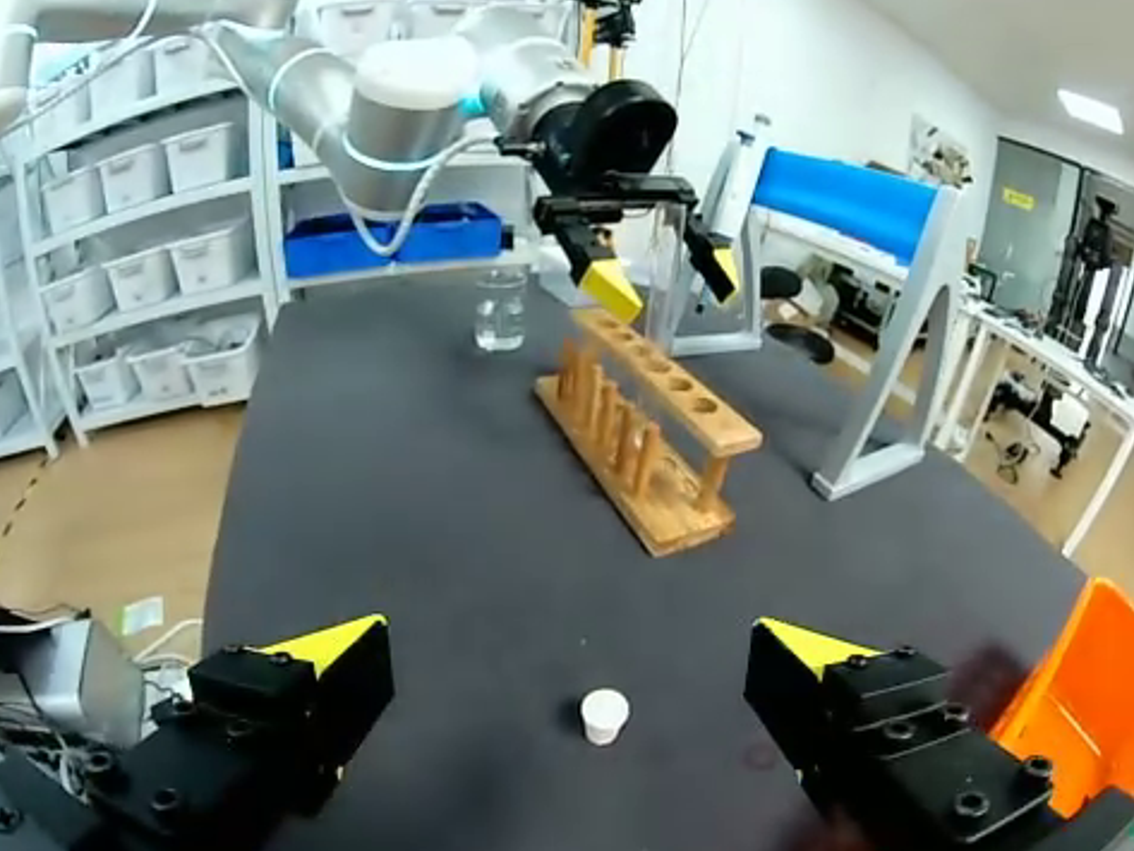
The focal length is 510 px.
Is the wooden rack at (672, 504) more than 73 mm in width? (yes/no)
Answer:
yes
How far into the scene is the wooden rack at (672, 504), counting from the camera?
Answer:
The depth is 0.352 m.
